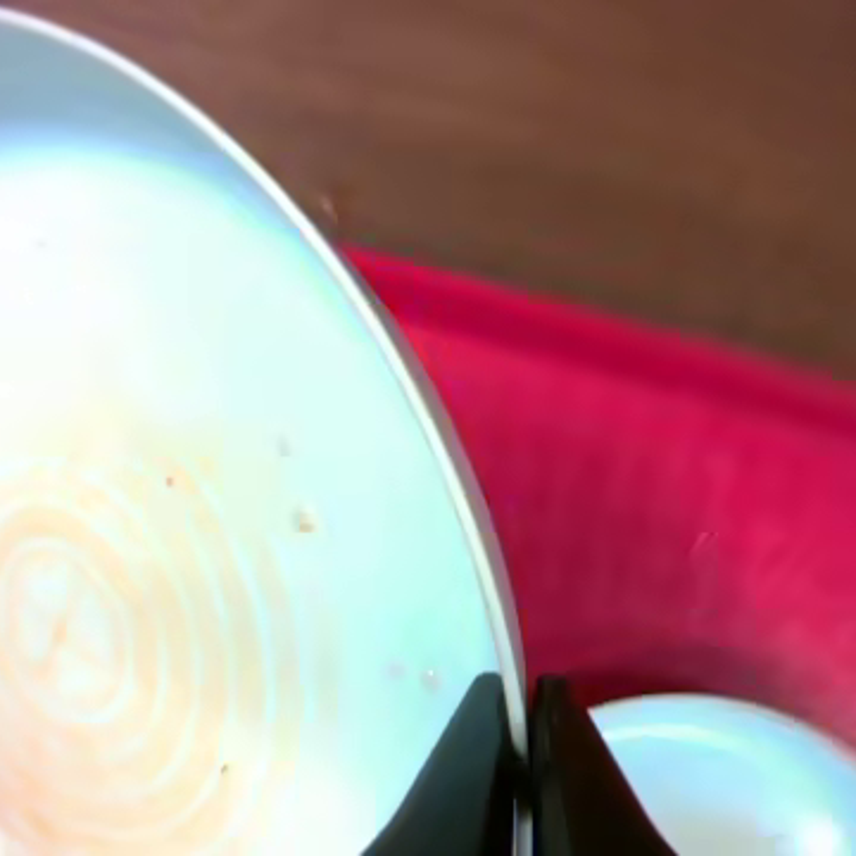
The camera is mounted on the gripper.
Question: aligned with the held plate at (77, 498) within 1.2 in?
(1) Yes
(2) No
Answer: 2

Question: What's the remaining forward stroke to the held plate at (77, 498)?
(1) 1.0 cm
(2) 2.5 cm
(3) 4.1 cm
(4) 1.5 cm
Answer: 2

